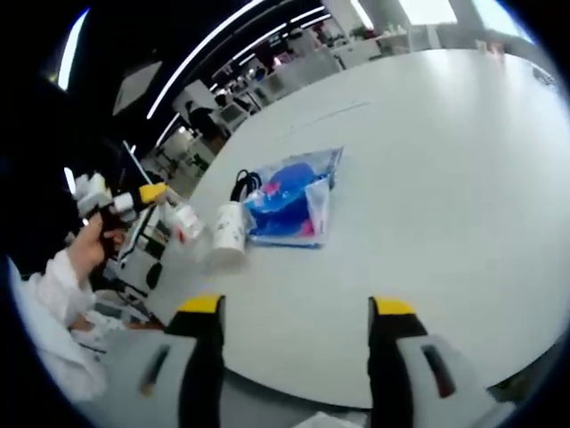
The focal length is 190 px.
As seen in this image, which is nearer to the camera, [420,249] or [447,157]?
[420,249]

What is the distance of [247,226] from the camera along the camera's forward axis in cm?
30.1

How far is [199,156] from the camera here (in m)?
4.003

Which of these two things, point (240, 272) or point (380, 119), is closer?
point (240, 272)

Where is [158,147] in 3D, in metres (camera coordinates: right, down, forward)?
(-4.338, -2.227, 4.562)

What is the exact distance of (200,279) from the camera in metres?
0.336

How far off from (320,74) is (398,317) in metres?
1.430

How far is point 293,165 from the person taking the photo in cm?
35.8

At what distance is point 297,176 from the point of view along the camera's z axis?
1.079ft

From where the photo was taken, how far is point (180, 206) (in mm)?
289

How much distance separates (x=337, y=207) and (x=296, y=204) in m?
0.058

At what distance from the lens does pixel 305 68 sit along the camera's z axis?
1021 millimetres

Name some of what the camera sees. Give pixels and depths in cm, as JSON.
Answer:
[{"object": "white cup", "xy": [229, 234], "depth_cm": 27.5}, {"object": "table", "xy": [427, 169], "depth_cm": 19.7}]

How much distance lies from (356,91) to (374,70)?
257 millimetres

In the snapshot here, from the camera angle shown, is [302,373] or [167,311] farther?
[167,311]

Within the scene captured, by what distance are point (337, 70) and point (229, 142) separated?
2.907 ft

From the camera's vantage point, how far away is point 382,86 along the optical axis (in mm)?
413

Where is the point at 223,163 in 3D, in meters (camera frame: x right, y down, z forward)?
(-0.290, -0.224, 0.728)
